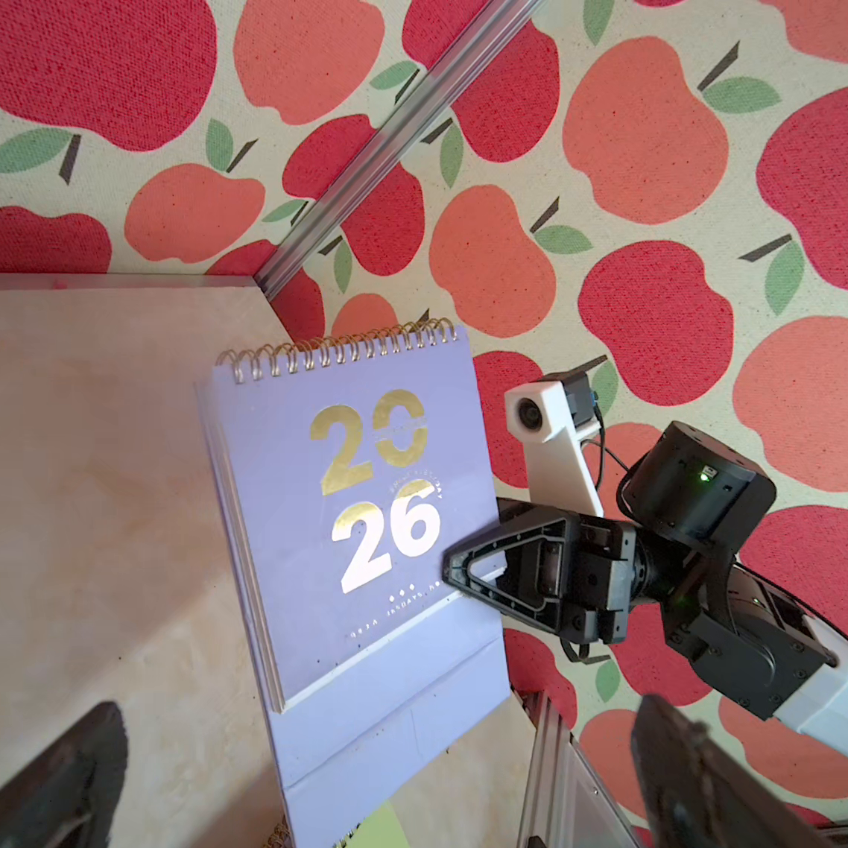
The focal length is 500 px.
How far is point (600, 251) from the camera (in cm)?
59.5
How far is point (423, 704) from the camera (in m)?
0.25
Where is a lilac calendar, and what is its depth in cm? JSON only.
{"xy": [343, 426], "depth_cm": 21.8}
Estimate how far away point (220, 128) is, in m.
0.48
